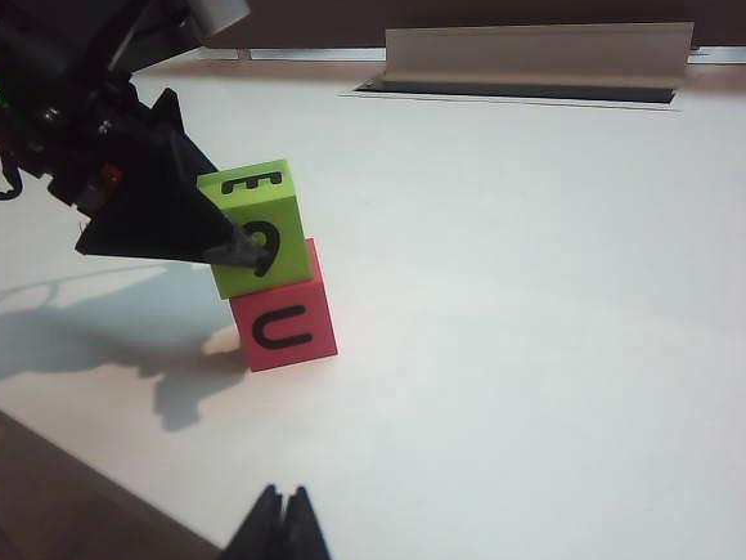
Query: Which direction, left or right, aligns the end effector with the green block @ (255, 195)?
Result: Left, no doubt.
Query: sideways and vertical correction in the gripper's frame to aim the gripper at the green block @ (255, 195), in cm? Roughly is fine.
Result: The gripper should go 4 centimetres left and 3 centimetres down.
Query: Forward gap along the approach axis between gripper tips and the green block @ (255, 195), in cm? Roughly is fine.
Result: That'd be 20 centimetres.
